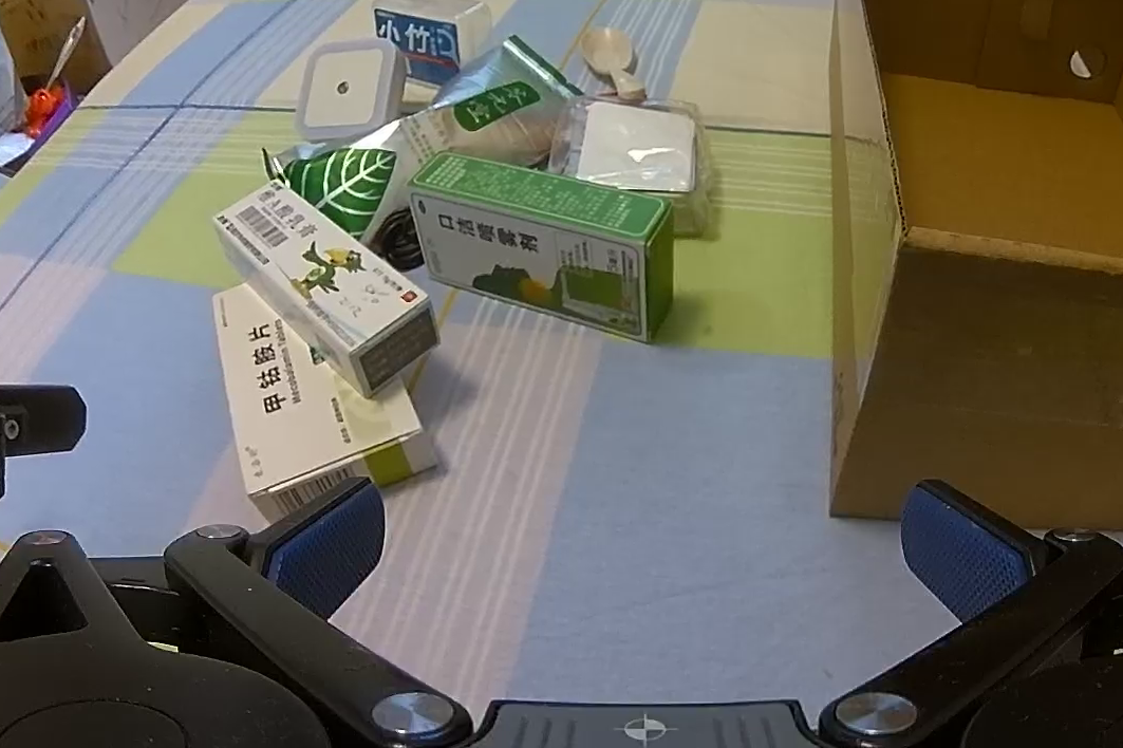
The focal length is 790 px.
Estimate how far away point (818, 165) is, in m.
0.431
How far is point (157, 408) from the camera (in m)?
0.314
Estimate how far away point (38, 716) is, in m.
0.044
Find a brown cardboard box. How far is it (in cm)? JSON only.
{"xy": [38, 1], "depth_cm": 97.7}
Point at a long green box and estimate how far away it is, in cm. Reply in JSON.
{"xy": [554, 244], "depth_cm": 32.1}
